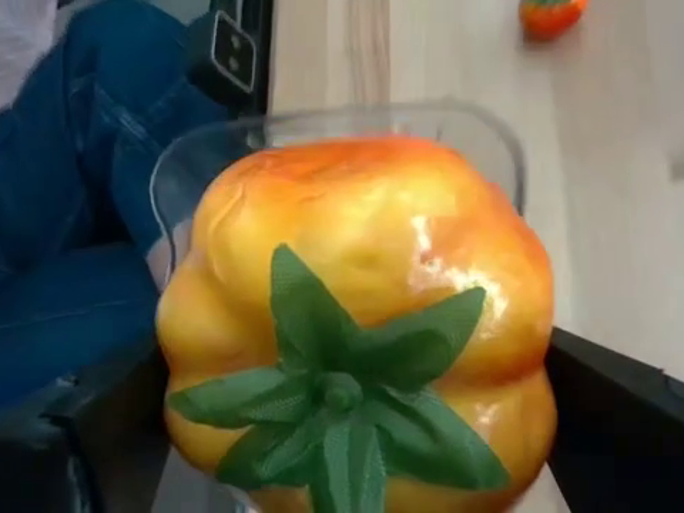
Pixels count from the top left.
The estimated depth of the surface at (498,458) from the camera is 7 cm.
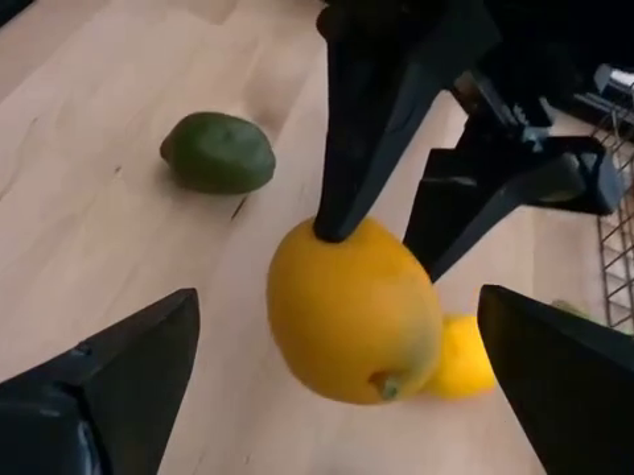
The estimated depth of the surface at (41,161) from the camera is 28 cm.
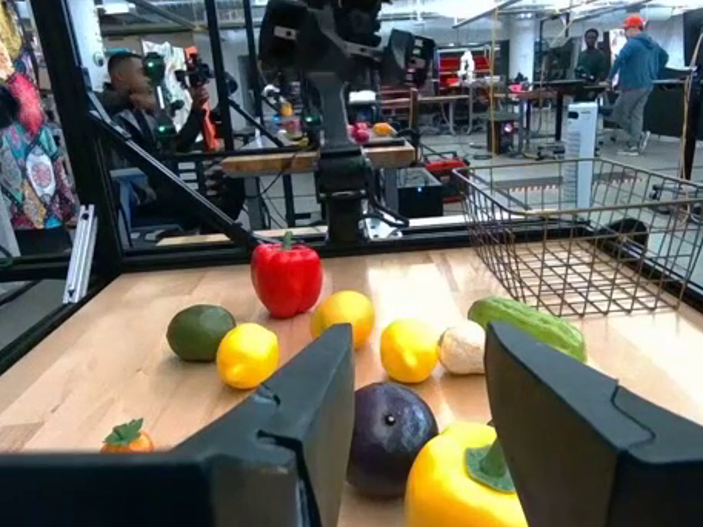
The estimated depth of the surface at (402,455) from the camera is 29 cm.
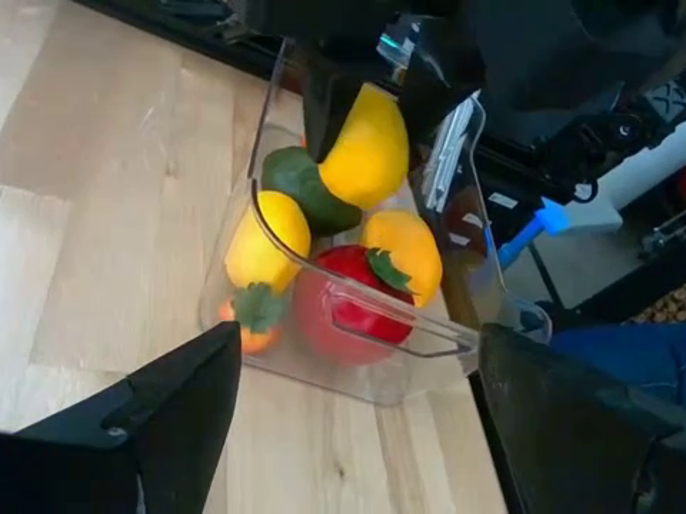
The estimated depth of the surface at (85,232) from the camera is 25 cm.
